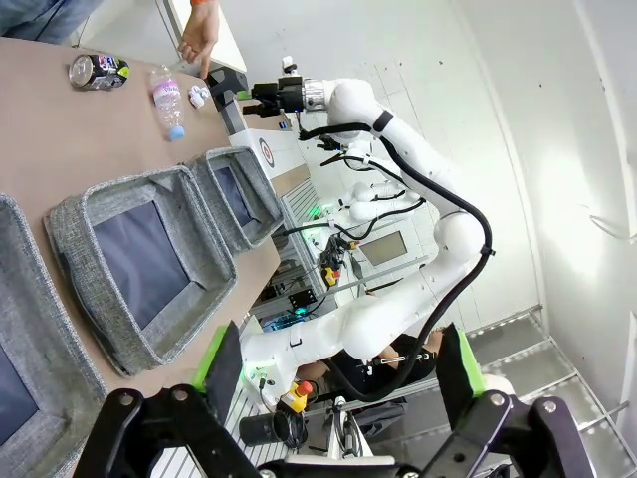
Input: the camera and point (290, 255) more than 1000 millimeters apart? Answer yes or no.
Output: yes
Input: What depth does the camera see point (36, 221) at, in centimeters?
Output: 32.5 centimeters
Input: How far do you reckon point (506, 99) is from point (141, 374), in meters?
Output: 3.532 meters
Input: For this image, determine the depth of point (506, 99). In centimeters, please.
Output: 292.6 centimeters
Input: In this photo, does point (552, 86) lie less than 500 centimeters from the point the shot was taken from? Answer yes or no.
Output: yes
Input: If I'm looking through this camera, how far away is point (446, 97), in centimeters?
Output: 327.8 centimeters
